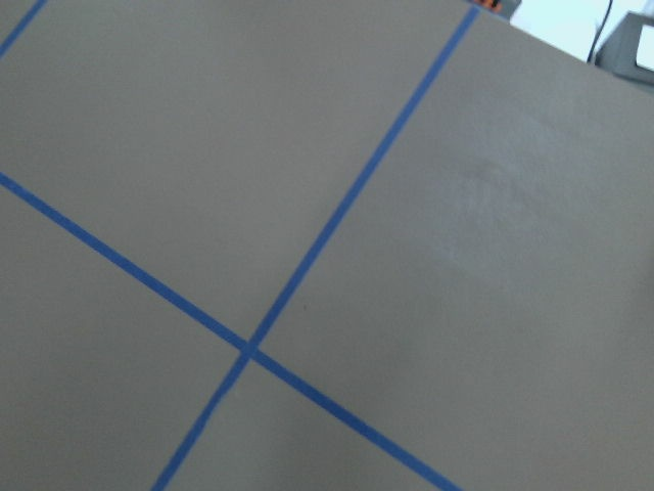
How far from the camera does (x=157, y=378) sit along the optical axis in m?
0.410

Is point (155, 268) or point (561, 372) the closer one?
point (561, 372)

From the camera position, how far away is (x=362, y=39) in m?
0.476

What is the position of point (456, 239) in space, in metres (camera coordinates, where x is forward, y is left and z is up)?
(0.425, -0.115, 0.004)

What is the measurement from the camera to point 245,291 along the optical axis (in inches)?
16.68

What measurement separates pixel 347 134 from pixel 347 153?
0.066 ft

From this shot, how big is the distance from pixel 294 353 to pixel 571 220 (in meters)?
0.274

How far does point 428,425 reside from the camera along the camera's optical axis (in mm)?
391

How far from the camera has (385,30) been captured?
0.477 m

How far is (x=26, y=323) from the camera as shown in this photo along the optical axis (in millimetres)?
426

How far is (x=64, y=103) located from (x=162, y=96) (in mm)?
101

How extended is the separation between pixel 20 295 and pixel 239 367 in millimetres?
216

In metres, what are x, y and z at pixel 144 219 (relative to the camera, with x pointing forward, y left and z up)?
(0.444, 0.173, 0.023)

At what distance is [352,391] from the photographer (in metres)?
0.400

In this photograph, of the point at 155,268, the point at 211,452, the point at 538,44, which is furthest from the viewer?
the point at 538,44

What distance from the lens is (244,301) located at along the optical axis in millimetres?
422

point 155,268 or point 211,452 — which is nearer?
point 211,452

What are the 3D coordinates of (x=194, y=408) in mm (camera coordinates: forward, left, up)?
(402, 114, -140)

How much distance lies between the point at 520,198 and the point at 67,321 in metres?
0.424

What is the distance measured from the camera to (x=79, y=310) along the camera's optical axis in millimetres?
427

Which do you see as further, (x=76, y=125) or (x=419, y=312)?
(x=76, y=125)

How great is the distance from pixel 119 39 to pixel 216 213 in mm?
221

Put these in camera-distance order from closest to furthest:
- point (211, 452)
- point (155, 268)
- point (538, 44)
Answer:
point (211, 452)
point (155, 268)
point (538, 44)
